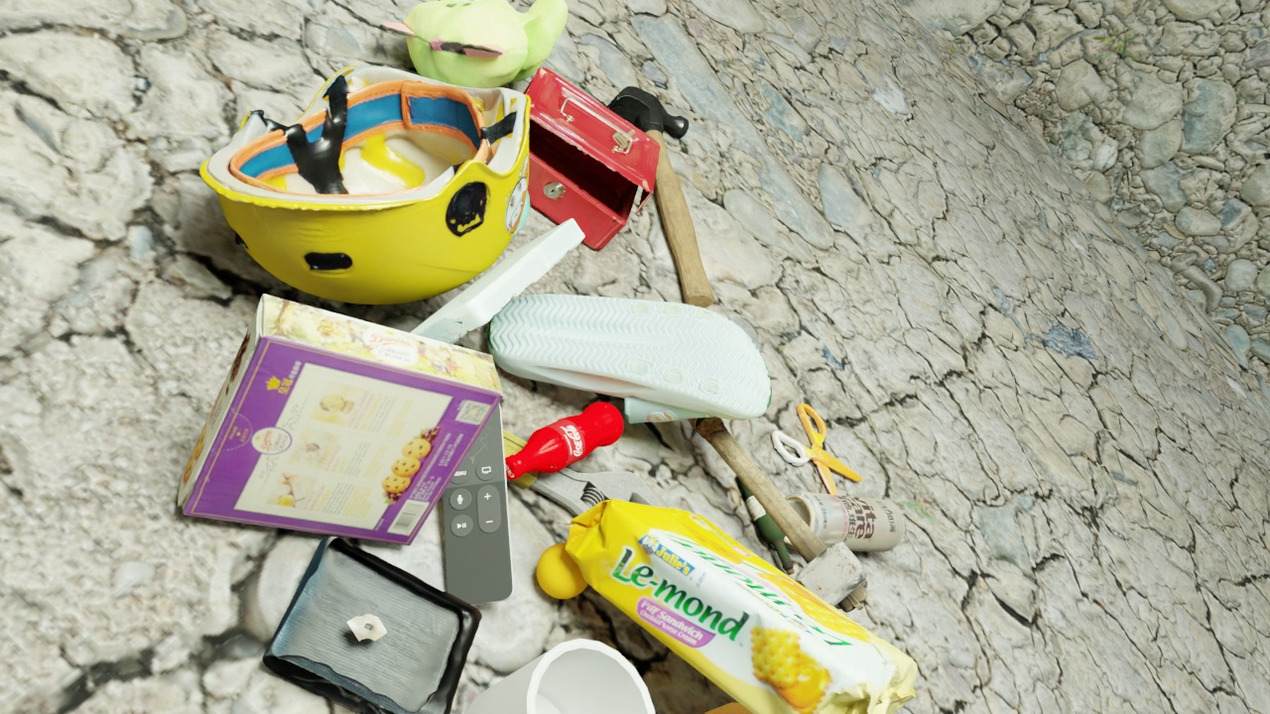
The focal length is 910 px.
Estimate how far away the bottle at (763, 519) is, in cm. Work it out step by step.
Opposite edges: (737, 476), (790, 571)
Real size across the view: about 10.1 cm
Apparent size = sqrt((790 - 737)^2 + (571 - 476)^2) = 109 px
Distance = focal length * real size / apparent size = 910 * 10.1 / 109 = 84.3 cm
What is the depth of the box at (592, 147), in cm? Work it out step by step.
Opposite edges: (525, 92), (655, 185)
Real size across the view: about 16.3 cm
Apparent size = sqrt((655 - 525)^2 + (185 - 92)^2) = 160 px
Distance = focal length * real size / apparent size = 910 * 16.3 / 160 = 92.7 cm
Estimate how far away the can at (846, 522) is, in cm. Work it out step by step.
Opposite edges: (792, 506), (903, 517)
Real size across the view: about 10.8 cm
Apparent size = sqrt((903 - 792)^2 + (517 - 506)^2) = 112 px
Distance = focal length * real size / apparent size = 910 * 10.8 / 112 = 87.8 cm
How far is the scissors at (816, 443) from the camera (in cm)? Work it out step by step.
Opposite edges: (802, 403), (855, 482)
Real size across the view: about 10.0 cm
Apparent size = sqrt((855 - 802)^2 + (482 - 403)^2) = 95 px
Distance = focal length * real size / apparent size = 910 * 10.0 / 95 = 95.8 cm
